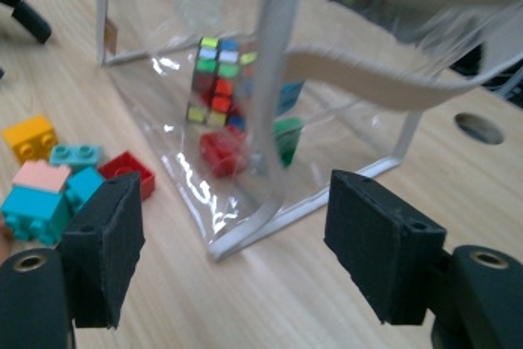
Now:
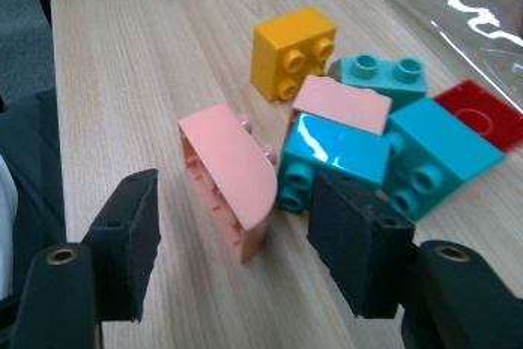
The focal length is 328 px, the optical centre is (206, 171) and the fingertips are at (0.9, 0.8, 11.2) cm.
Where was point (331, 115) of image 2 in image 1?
[31, 184]
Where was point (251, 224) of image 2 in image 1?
out of view
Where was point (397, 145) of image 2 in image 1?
[70, 195]
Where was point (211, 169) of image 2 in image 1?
out of view
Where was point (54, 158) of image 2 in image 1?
out of view
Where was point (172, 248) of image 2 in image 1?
out of view
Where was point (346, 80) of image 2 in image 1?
[51, 160]
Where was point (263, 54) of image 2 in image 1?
[9, 147]
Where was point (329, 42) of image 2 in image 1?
[51, 136]
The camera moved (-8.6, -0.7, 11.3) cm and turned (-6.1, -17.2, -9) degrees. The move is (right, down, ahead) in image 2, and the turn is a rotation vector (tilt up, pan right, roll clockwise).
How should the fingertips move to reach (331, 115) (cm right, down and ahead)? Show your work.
Match in image 1: (31, 184)
Lens distortion: small
Corrected for the turn = (31, 184) rotated by (6.1, 17.2, 9) degrees = (145, 132)
Shift in x = 145 − 331 = -186 px
Pixels from centre = 145 − 206 = -61 px
Depth = (focal length × move right − pixels from centre × move ahead) / shift = (328 × (-8.6) − (-61) × 11.3) / (-186) = (-2820.8 − (-689.3)) / (-186) = -2131.5 / (-186) = 11.5 cm
Right of the camera = (x − centre x) × depth / focal length = (331 − 206) × 11.5 / 328 = 4.4 cm
Down from the camera = (y − centre y) × depth / focal length = (115 − 171) × 11.5 / 328 = -2.0 cm
From the fingertips = (right, down, depth) − fingertips = (4.4, -2.0, 11.5) − (0.9, 0.8, 11.2) = (3.5, -2.8, 0.3) cm
Would the fingertips close on that exact spot? no
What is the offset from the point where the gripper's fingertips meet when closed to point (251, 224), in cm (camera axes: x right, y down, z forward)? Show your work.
Match in image 1: out of view, so can't triangulate
Depth ≈ 9.3 cm
Right of the camera = (x − centre x) × depth / focal length = (251 − 206) × 9.3 / 328 = 1.3 cm
Down from the camera = (y − centre y) × depth / focal length = (224 − 171) × 9.3 / 328 = 1.5 cm
From the fingertips = (right, down, depth) − fingertips = (1.3, 1.5, 9.3) − (0.9, 0.8, 11.2) = (0.4, 0.7, -1.9) cm
Would the fingertips close on that exact spot? yes
